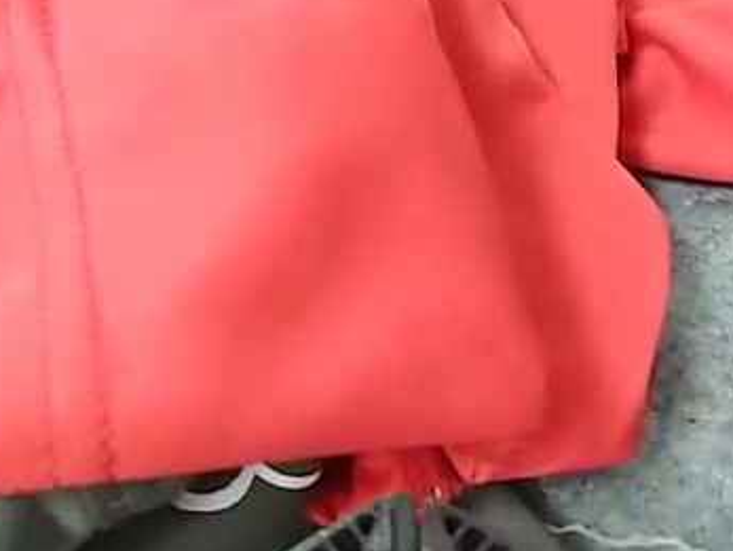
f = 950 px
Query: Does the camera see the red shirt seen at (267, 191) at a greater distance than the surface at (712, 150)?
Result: Nope.
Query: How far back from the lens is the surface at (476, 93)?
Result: From the lens, the surface at (476, 93) is about 18.8 cm away.
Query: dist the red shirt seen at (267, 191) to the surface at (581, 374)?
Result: From the red shirt seen at (267, 191) to the surface at (581, 374) it is 7.2 cm.
